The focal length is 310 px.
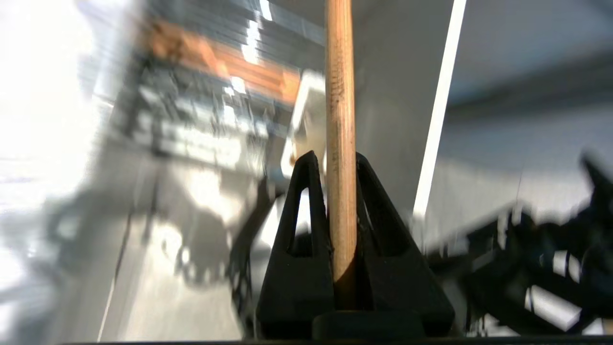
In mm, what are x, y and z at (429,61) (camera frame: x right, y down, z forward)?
(144, -134, 357)

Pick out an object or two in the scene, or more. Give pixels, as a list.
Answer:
- chopsticks (339, 95)

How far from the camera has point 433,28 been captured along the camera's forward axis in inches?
14.37

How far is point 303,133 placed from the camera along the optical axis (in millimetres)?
504

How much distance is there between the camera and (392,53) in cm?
43.5

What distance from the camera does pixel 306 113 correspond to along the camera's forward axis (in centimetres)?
50.0

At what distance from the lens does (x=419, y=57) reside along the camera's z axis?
0.375 m

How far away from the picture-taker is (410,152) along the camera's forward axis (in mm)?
354

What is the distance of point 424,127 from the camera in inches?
13.42

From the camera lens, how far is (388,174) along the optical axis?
1.240 feet
